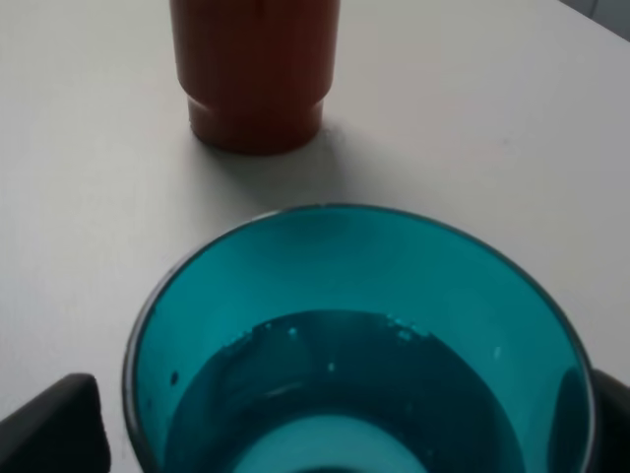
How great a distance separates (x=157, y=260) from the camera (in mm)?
234

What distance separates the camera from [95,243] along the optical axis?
9.39 inches

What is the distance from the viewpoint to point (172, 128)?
0.988 feet

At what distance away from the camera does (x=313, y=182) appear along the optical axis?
0.28 metres

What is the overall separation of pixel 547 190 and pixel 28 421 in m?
0.25

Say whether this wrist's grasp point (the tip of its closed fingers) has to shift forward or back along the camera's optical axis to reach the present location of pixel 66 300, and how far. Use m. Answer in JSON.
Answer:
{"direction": "forward", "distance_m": 0.097}

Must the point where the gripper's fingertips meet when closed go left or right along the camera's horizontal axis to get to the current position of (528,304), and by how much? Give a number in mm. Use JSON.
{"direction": "right", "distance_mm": 33}

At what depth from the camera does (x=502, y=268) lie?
10.5 cm

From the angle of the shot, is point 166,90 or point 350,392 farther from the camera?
point 166,90

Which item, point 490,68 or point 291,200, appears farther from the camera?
point 490,68

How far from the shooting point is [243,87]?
260 millimetres

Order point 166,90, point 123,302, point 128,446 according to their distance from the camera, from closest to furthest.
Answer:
point 128,446 < point 123,302 < point 166,90

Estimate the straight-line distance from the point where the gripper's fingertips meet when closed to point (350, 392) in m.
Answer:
0.02

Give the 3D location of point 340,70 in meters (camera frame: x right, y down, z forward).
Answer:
(0.014, -0.101, 0.361)

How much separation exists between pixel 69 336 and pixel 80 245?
4.4cm

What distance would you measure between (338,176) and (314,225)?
171 millimetres

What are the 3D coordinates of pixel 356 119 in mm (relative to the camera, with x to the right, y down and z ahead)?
(21, -63, 322)

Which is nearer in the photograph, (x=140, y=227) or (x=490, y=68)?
(x=140, y=227)

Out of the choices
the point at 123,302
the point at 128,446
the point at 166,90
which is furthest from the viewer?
the point at 166,90

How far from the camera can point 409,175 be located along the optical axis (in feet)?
0.95

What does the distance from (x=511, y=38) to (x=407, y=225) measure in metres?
0.34

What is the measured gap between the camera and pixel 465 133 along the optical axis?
319mm

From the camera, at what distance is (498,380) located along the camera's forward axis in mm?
115

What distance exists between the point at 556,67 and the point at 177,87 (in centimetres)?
23.5

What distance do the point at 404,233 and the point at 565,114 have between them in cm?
26.5

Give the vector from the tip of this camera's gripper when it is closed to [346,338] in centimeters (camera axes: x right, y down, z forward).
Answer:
(0.4, -0.7, 1.4)

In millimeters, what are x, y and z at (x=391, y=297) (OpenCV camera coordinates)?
(15, 12, 125)
